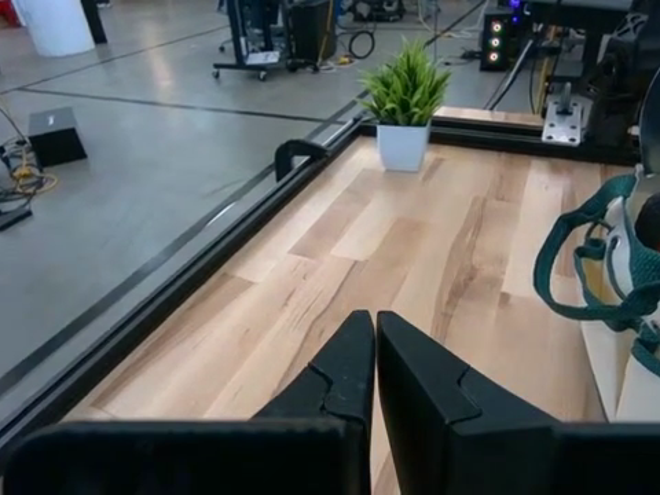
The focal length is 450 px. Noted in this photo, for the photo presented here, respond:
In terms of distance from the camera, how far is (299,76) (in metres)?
4.21

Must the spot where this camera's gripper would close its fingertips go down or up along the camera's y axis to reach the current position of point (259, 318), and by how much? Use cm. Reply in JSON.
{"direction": "down", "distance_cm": 4.4}

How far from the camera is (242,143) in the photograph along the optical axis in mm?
3005

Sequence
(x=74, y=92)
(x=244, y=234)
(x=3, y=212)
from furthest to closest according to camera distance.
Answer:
(x=74, y=92) > (x=3, y=212) > (x=244, y=234)

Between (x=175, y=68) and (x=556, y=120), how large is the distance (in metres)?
4.84

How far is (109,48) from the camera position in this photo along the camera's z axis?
535.8cm

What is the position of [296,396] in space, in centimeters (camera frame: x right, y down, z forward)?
(-0.5, 2.2, 6.5)

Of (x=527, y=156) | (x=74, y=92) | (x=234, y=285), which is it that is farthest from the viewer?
(x=74, y=92)

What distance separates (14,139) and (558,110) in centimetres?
372.7

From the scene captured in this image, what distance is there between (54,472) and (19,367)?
189.0cm

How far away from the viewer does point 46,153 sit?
114.55 inches

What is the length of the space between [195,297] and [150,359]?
0.08 metres

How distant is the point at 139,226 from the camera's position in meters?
2.24

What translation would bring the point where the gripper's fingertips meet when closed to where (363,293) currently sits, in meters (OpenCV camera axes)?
(0.021, 0.024, 0.314)

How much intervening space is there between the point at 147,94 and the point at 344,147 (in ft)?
13.09

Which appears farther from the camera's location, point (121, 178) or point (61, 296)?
point (121, 178)

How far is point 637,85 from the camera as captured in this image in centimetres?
55.4

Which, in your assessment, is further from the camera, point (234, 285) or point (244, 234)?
point (244, 234)

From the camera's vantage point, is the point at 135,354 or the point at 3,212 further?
the point at 3,212

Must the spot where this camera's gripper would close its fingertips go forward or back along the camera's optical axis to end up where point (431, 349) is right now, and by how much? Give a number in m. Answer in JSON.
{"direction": "back", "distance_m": 0.028}

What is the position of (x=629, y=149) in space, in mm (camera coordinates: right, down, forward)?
(407, -134, 598)

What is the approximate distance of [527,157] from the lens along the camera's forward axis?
0.64 meters

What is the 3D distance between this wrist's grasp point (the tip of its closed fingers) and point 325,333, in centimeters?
28.1

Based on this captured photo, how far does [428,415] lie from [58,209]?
283.6 centimetres

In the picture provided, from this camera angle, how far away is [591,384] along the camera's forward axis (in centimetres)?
32.4

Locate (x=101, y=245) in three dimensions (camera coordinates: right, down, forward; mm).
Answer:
(-1095, -9, 2129)

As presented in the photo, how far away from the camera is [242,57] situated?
13.532 ft
